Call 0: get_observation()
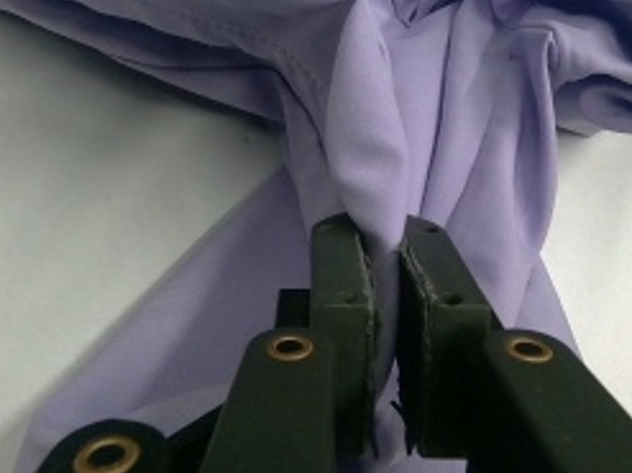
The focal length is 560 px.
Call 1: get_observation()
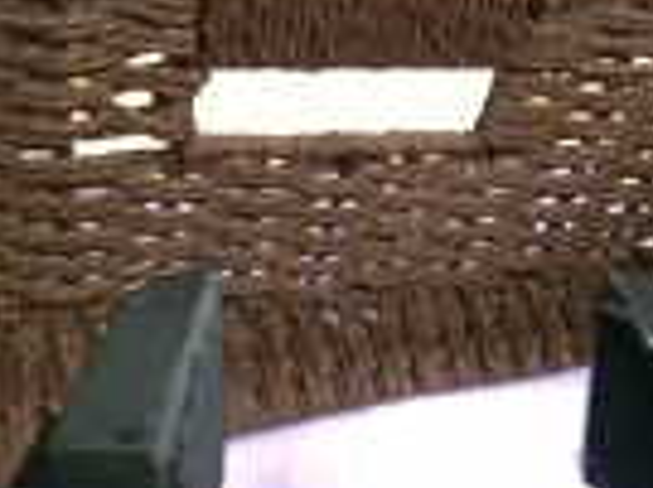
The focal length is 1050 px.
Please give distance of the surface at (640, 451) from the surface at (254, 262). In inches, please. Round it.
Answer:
The actual distance between the surface at (640, 451) and the surface at (254, 262) is close to 9 in.
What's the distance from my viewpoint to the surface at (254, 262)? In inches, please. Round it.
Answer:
Measured from the camera, the surface at (254, 262) is 12 in away.
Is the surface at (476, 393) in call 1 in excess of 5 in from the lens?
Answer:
Yes
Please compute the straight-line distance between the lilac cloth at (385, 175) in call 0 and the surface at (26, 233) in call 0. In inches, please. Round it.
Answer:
The lilac cloth at (385, 175) in call 0 and the surface at (26, 233) in call 0 are 3 in apart.
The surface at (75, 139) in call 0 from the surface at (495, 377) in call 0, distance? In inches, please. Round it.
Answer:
The distance separating the surface at (75, 139) in call 0 and the surface at (495, 377) in call 0 is roughly 5 in.
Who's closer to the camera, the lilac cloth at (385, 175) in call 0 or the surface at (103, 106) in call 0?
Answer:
Out of the lilac cloth at (385, 175) in call 0 and the surface at (103, 106) in call 0, closest to the camera is the lilac cloth at (385, 175) in call 0.
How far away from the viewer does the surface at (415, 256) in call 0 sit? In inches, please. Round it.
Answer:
The surface at (415, 256) in call 0 is at a depth of 4 in.
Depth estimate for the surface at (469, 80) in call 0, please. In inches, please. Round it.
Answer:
Relative to the camera, the surface at (469, 80) in call 0 sits at a depth of 7 in.
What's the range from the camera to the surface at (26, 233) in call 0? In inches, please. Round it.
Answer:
The distance between the camera and the surface at (26, 233) in call 0 comes out to 5 in.
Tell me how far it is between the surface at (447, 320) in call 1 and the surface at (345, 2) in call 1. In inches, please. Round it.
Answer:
The direct distance between the surface at (447, 320) in call 1 and the surface at (345, 2) in call 1 works out to 5 in.
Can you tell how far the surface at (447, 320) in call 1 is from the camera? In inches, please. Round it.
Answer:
The estimated depth of the surface at (447, 320) in call 1 from the camera is 13 in.
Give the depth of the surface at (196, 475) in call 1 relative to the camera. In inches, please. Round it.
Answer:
The estimated depth of the surface at (196, 475) in call 1 from the camera is 3 in.
